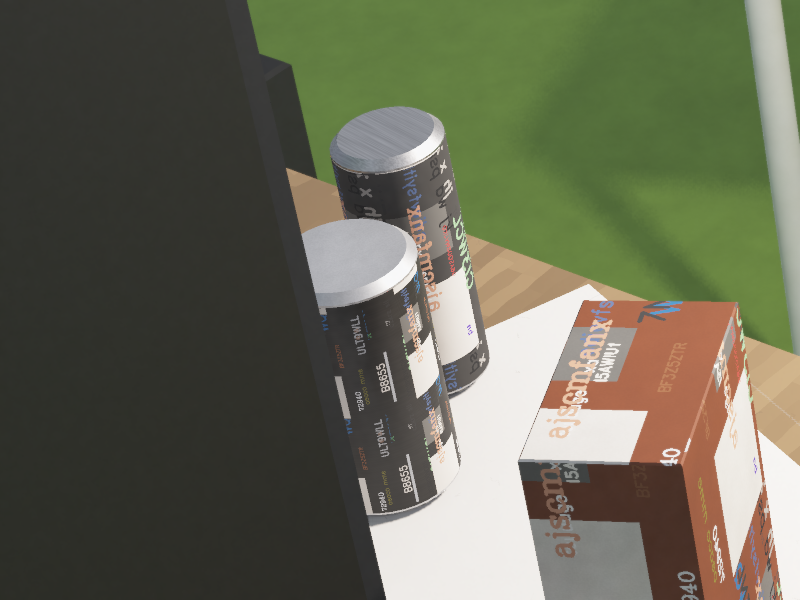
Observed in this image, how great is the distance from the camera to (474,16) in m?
3.52

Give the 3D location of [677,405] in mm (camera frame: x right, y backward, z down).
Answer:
(105, -1261, 40)

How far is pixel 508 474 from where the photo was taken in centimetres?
150.4

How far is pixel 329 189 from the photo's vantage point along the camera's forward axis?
5.705 ft

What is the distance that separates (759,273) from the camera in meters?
3.02

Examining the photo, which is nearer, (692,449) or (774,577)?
(692,449)

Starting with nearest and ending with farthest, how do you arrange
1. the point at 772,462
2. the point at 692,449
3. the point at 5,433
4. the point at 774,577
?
the point at 5,433
the point at 692,449
the point at 774,577
the point at 772,462

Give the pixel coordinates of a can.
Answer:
(384, 362)

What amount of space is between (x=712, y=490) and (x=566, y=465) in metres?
0.07

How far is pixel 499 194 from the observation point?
321.7 centimetres

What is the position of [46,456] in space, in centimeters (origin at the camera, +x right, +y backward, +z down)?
(-12.1, -114.5, 5.4)

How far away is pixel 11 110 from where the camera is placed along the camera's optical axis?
108.7 centimetres

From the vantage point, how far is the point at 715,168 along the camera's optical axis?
3185 millimetres

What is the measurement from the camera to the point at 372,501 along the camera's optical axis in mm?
1486

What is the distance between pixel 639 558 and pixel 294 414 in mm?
147

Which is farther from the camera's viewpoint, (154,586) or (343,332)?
(343,332)

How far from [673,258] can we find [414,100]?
0.44 m
